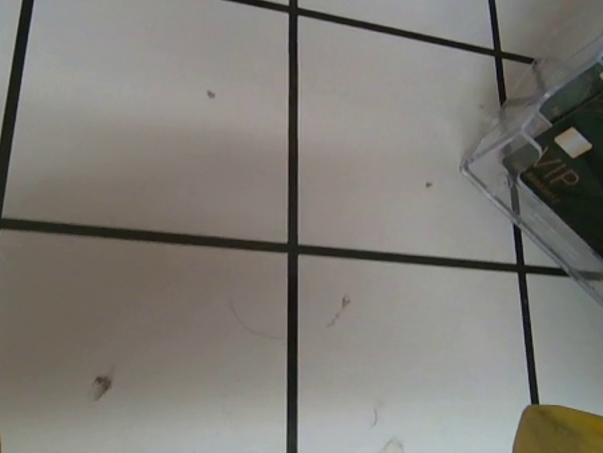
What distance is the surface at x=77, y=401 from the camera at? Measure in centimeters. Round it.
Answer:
It's roughly 15 cm from the lens.
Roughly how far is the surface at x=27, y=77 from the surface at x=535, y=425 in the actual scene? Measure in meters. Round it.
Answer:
It's about 0.18 m.
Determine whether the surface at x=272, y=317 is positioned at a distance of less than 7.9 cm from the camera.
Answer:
no
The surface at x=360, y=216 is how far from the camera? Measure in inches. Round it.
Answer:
8 in from the camera.
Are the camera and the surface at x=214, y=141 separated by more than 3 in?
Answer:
yes
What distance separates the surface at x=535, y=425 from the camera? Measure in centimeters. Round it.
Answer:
It's roughly 9 cm from the lens.
